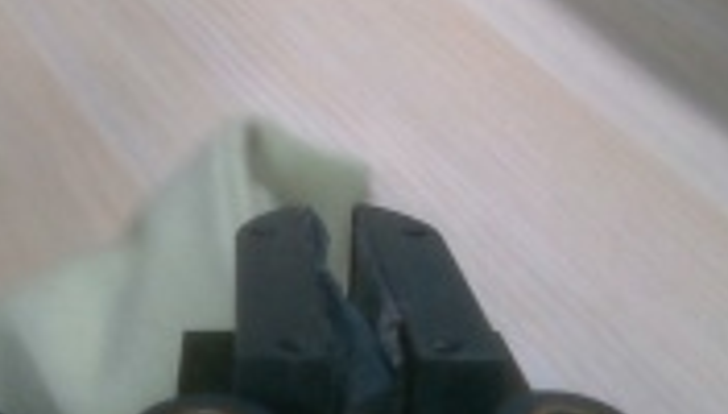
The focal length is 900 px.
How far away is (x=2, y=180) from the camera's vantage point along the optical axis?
0.617 ft

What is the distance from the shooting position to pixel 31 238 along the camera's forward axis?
17.9 cm

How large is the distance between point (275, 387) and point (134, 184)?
0.122 metres

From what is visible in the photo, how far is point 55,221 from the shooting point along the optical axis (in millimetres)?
181

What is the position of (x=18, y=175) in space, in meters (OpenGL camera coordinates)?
(-0.075, 0.007, -0.188)

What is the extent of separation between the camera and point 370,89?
19.3 centimetres

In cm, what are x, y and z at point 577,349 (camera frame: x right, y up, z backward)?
(3.6, -2.4, -15.9)

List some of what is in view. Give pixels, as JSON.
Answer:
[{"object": "cloth", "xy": [188, 275]}]

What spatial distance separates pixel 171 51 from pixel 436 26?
6.0 centimetres

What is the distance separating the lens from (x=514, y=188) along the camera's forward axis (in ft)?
0.579

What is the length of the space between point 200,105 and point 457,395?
0.134 m

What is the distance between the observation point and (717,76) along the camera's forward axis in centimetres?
18.7

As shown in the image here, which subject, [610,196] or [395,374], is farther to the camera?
[610,196]

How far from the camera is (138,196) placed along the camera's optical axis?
183 millimetres

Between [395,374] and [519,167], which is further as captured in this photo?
[519,167]

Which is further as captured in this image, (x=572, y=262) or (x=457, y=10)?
(x=457, y=10)

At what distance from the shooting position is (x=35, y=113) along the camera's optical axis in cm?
19.7

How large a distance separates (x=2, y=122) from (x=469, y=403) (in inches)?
6.19
